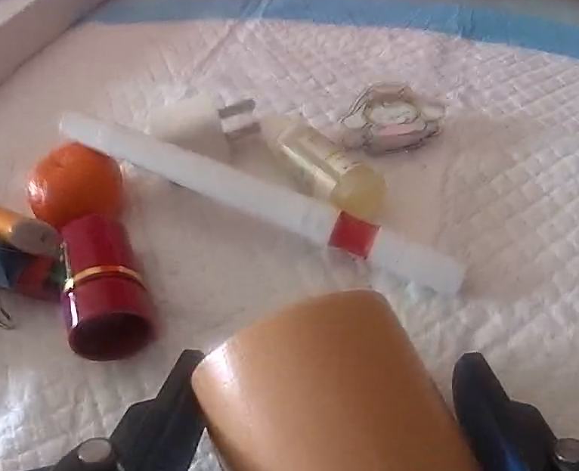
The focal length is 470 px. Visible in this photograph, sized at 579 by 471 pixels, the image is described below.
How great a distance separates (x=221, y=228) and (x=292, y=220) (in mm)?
35

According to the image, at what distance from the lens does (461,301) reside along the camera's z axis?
0.141m

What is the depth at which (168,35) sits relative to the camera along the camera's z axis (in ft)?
0.902

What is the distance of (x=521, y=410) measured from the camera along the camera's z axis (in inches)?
3.14

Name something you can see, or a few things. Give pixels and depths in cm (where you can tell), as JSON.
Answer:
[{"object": "red band", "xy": [354, 236]}, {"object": "orange fruit", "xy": [77, 182], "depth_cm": 16.3}, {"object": "gold band", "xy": [103, 275]}, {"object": "tan cylindrical roll", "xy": [338, 420], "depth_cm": 7.8}]

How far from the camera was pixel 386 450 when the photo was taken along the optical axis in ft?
0.246

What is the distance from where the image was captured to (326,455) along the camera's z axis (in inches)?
2.97

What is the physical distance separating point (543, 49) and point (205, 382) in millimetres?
241

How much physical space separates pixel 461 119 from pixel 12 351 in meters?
0.209

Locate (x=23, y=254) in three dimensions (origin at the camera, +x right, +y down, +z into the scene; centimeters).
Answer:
(-9.7, 0.7, 14.9)

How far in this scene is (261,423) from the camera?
82mm

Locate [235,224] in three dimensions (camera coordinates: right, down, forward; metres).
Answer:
(-0.020, -0.004, 0.172)

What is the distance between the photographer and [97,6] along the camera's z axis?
333 mm

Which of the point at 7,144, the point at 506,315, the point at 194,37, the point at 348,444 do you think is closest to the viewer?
the point at 348,444

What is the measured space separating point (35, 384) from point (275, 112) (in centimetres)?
15.3

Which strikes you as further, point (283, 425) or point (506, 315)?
point (506, 315)

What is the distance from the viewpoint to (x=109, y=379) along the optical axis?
0.142m

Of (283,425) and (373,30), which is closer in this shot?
(283,425)
